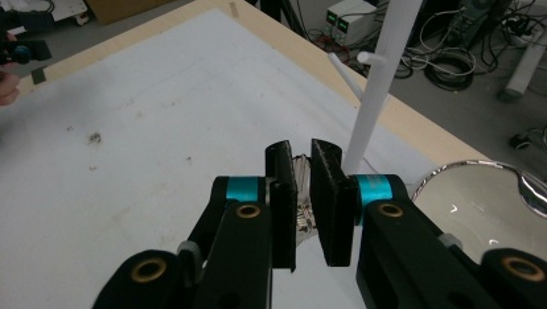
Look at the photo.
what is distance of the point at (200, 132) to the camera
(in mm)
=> Approximately 429 millimeters
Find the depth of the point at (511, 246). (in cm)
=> Approximately 28.7 centimeters
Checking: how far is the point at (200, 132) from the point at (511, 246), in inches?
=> Approximately 15.6 inches
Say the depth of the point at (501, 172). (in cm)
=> Approximately 25.8 centimeters
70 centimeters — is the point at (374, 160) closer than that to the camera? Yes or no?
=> Yes
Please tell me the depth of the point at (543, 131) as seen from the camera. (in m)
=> Approximately 1.059 meters
